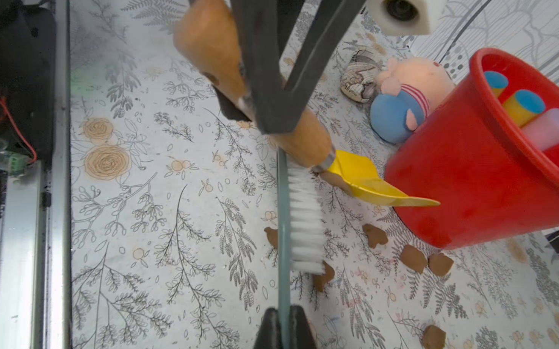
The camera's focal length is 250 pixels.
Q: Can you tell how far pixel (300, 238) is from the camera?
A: 10.5 centimetres
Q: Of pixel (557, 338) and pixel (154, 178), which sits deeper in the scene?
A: pixel (557, 338)
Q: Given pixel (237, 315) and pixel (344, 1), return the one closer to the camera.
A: pixel (344, 1)
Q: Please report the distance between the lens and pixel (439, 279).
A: 33.8 centimetres
